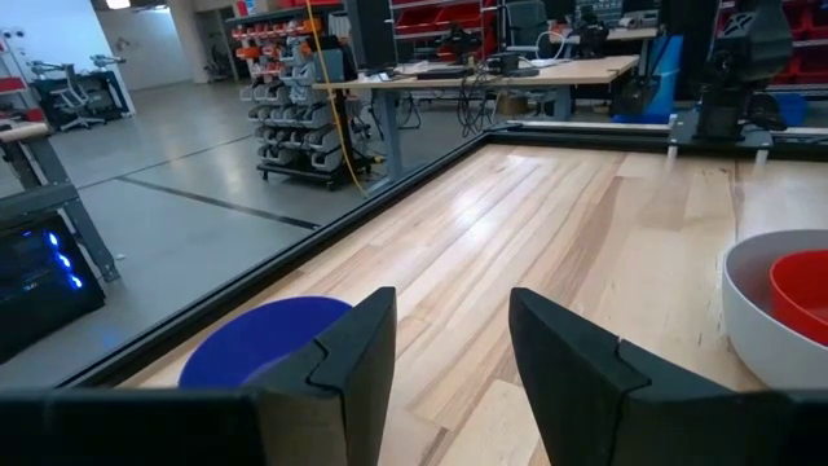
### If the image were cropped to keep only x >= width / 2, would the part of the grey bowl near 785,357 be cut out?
no

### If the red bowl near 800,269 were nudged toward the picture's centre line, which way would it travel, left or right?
left

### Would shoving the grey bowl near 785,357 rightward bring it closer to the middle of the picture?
no

